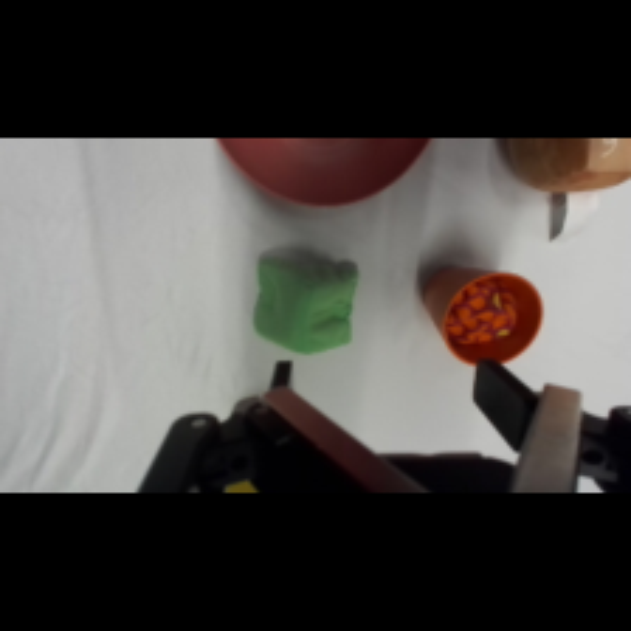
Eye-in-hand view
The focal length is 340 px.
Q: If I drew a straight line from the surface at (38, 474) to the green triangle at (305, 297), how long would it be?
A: Going straight from the surface at (38, 474) to the green triangle at (305, 297) covers 38.6 centimeters.
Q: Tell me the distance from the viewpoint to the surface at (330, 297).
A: The surface at (330, 297) lies at roughly 31.3 centimeters from the camera.
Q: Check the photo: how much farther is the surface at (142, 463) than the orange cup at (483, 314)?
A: In this image, the surface at (142, 463) is behind the orange cup at (483, 314) by roughly 11.7 centimeters.
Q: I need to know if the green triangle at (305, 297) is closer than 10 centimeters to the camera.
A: no
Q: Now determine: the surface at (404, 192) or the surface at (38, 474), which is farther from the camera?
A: Out of the surface at (404, 192) and the surface at (38, 474), the one further from the camera is the surface at (38, 474).
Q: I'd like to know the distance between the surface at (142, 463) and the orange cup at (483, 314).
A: Taking depth into account, the surface at (142, 463) and the orange cup at (483, 314) are 40.0 centimeters apart.
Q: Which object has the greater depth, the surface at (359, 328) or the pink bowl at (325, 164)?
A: Between the surface at (359, 328) and the pink bowl at (325, 164), the greater distance from the camera belongs to the surface at (359, 328).
